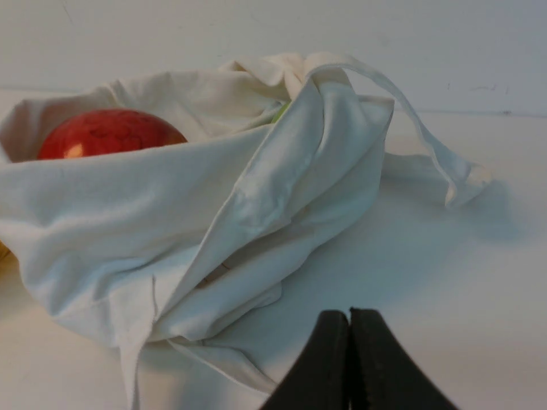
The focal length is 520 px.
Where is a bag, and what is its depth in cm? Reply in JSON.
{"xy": [158, 237], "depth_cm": 27.4}
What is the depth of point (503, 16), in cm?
57.1
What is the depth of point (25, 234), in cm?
26.0
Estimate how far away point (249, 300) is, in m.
0.33
